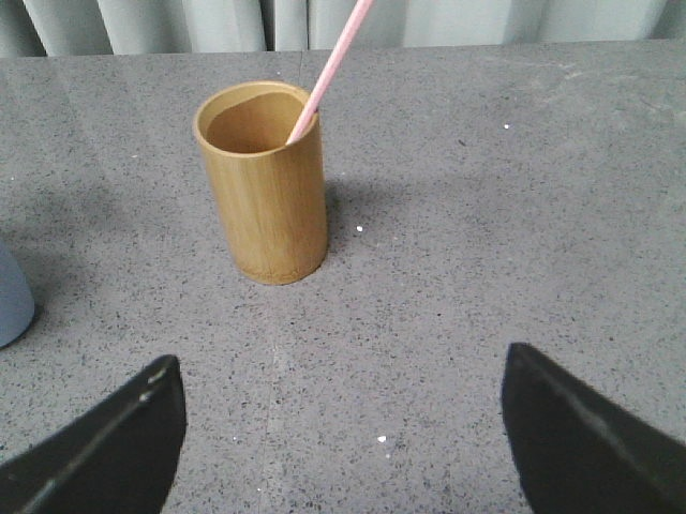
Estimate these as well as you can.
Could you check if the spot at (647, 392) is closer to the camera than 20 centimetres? No.
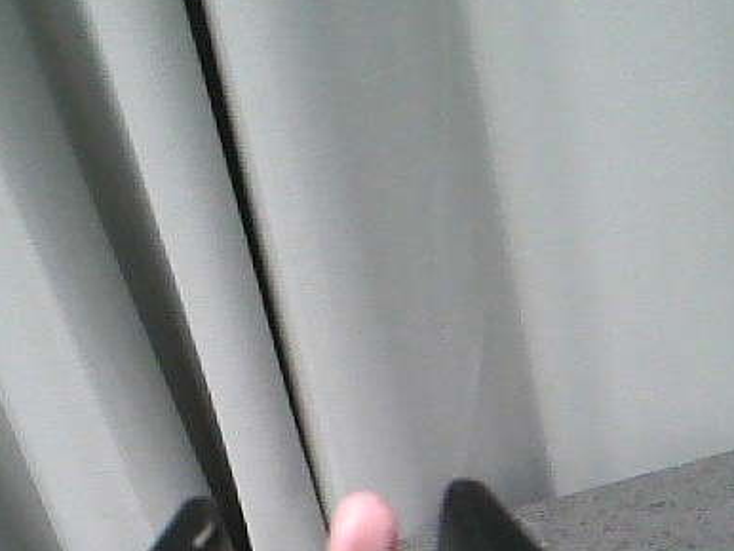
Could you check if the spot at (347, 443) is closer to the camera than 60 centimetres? Yes.
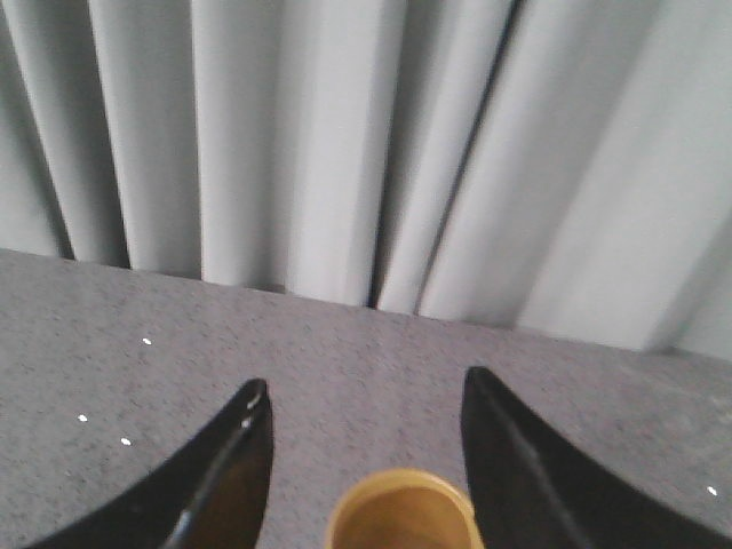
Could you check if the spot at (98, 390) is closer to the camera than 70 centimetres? Yes.
